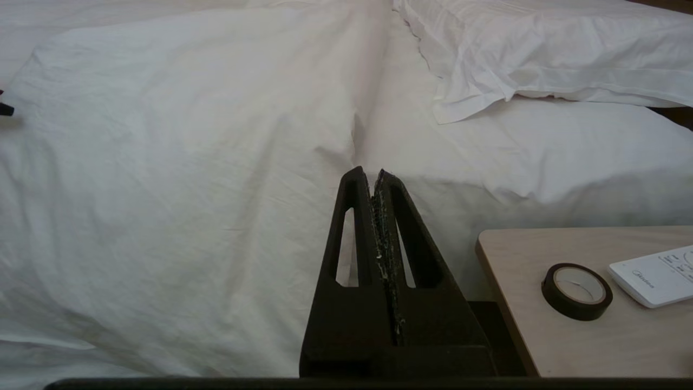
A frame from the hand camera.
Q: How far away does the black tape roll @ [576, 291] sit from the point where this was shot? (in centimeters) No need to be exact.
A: Estimated at 33 cm.
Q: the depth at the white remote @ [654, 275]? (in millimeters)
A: Estimated at 342 mm.
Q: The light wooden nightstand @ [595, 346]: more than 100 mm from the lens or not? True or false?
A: True
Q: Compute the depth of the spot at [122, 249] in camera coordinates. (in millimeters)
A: 360 mm from the camera.
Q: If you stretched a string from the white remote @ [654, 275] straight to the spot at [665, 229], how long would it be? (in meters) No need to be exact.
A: Around 0.12 m.
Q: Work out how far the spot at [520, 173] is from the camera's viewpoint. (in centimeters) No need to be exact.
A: The spot at [520, 173] sits about 43 cm away.
